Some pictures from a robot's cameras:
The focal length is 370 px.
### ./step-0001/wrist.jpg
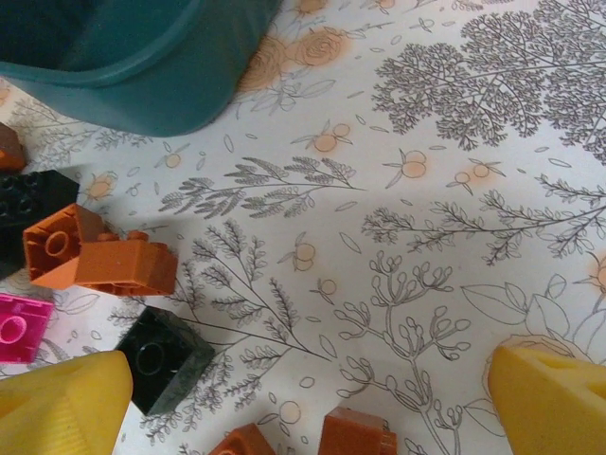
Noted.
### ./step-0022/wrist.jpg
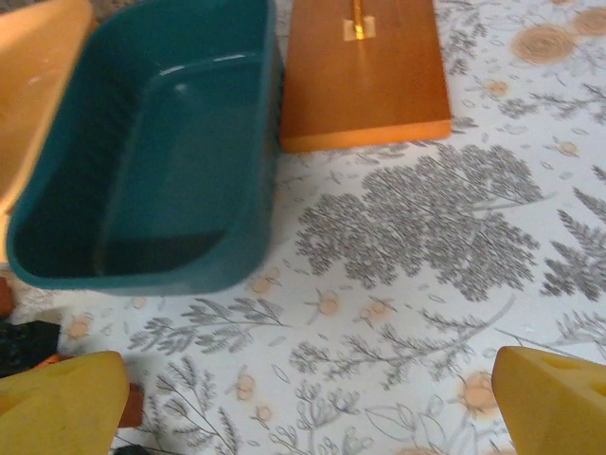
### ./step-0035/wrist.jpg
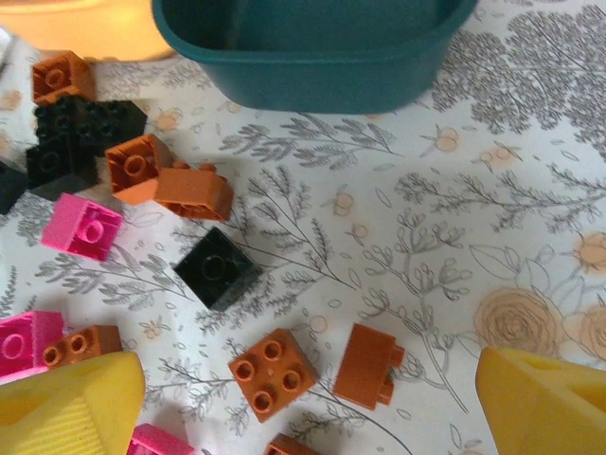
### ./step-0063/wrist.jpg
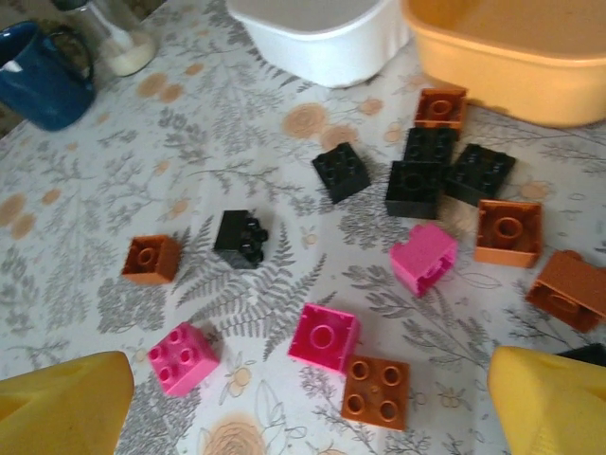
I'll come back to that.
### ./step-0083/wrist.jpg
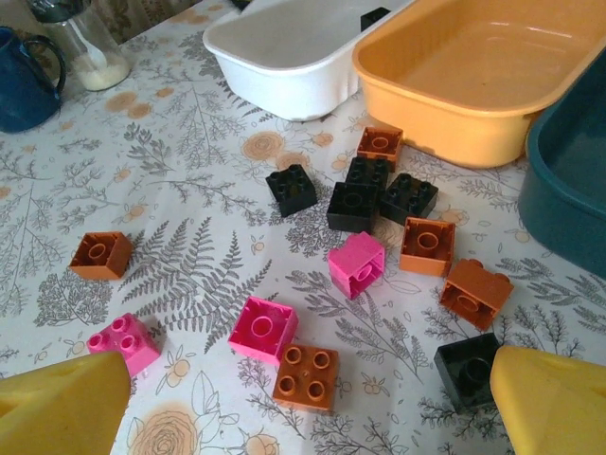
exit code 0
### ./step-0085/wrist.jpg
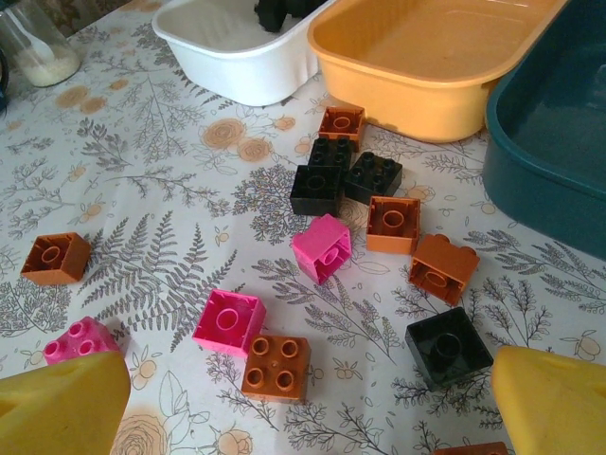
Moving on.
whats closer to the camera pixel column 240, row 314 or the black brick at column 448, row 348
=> The black brick at column 448, row 348
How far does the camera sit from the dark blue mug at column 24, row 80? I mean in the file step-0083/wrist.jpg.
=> 40.6 cm
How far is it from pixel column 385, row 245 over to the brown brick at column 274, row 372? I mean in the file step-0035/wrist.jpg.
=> 8.7 cm
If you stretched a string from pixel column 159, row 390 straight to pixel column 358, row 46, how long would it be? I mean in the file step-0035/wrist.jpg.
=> 23.6 cm
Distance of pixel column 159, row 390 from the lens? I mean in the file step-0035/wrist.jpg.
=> 20.0 cm
